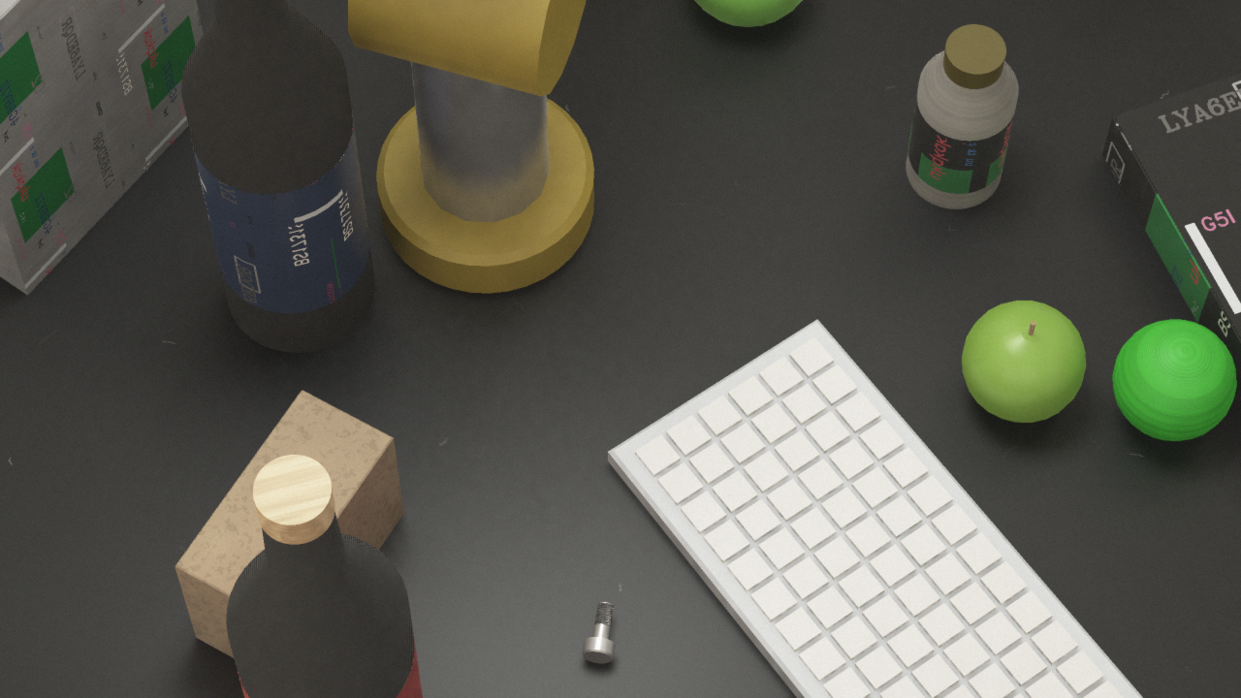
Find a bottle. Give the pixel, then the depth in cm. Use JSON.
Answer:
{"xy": [963, 120], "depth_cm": 148.4}

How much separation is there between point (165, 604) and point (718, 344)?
306mm

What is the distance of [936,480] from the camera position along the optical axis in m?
1.455

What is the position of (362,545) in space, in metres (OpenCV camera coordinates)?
(-0.106, 0.081, 1.225)

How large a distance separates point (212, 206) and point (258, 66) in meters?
0.117

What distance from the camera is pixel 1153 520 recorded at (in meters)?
1.464

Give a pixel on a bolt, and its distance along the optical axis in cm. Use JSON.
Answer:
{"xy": [599, 639], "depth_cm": 141.5}

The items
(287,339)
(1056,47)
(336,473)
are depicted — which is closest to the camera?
(336,473)

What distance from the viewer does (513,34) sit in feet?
4.406

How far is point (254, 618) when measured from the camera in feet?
3.954

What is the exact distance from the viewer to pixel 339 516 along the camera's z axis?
4.510ft

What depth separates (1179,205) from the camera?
1.512 meters

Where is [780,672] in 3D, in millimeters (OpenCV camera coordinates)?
(76, 154, 1416)

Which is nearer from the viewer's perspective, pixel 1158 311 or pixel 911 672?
pixel 911 672

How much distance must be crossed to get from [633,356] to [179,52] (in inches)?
11.00

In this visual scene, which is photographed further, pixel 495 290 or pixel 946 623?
pixel 495 290

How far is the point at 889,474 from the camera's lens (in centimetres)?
146.0

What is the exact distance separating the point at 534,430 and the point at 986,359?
22.7 centimetres

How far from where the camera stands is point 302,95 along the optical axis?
4.388 ft
